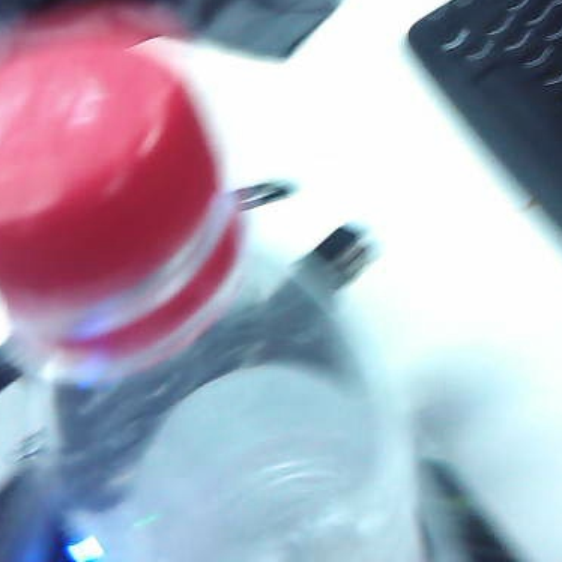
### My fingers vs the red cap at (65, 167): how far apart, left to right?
16 millimetres left, roughly.

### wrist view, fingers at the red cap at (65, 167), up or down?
Go up.

